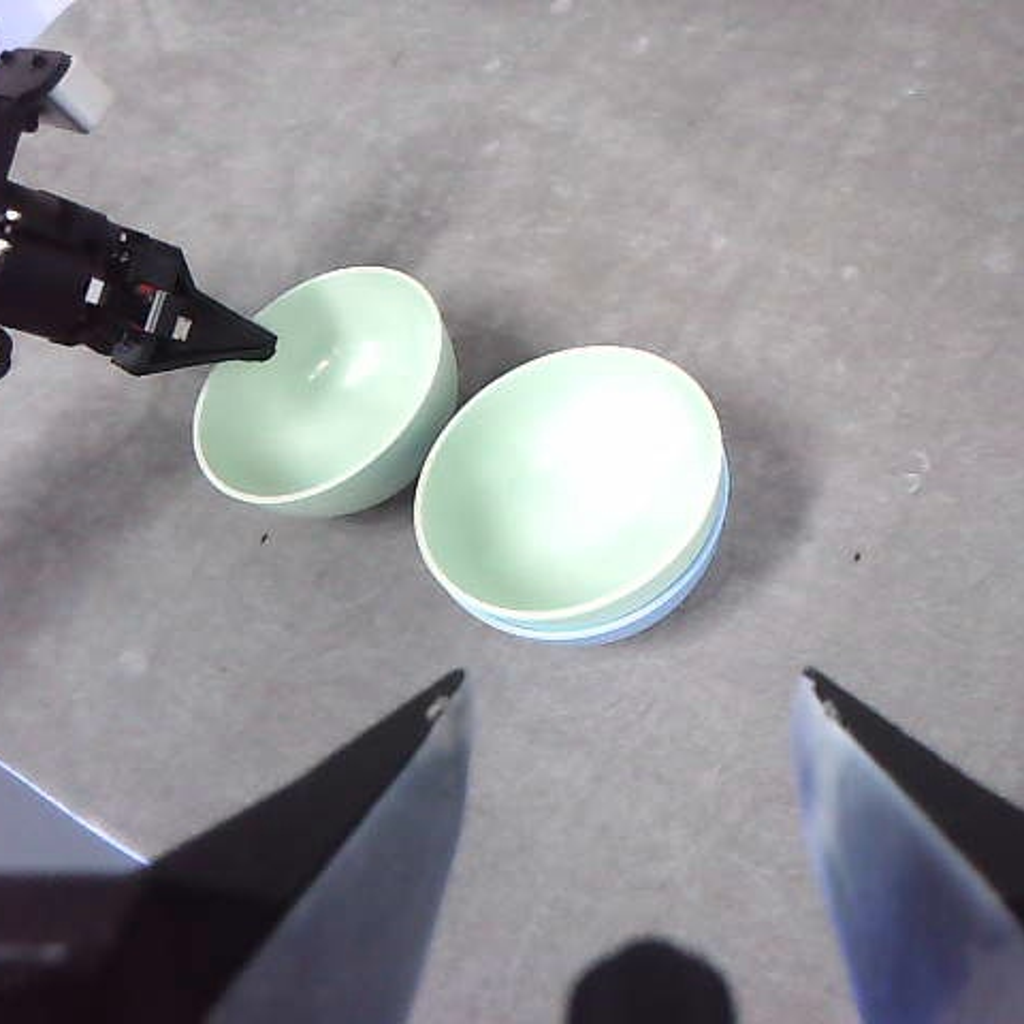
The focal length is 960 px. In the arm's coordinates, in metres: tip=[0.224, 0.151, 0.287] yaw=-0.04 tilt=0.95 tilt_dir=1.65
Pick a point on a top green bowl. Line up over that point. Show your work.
Top green bowl: pixel (568, 485)
Spot straight below the gripper: (739, 972)
Gap right in the picture: about -0.072 m
Gap up in the picture: about 0.212 m
Picture right, in the arm's axes = (cos(yaw), sin(yaw)) = (cos(-0.04), sin(-0.04)) = (0.999, -0.040)
Picture up, in the arm's axes = (-sin(yaw), cos(yaw)) = (0.040, 0.999)
Move = gap right * picture right + gap up * picture up = -0.072 * (0.999, -0.040) + 0.212 * (0.040, 0.999) = (-0.063, 0.215) m
Goal = tip + move = (0.224, 0.151) + (-0.063, 0.215) = (0.161, 0.366) m
Distance to move = sqrt((-0.063)^2 + 0.215^2) = 0.224 m
Lined up before the move (within 0.02 m)? 0.224 >= 0.02, so no
